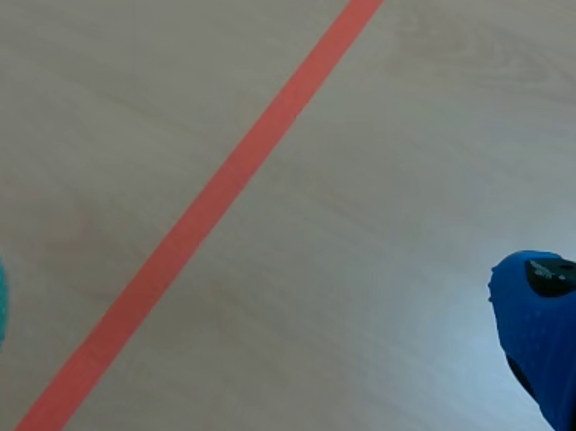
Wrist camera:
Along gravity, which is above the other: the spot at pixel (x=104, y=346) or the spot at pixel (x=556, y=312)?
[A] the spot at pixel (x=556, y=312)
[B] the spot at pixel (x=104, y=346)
A
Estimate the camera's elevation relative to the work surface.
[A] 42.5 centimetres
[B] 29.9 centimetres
B
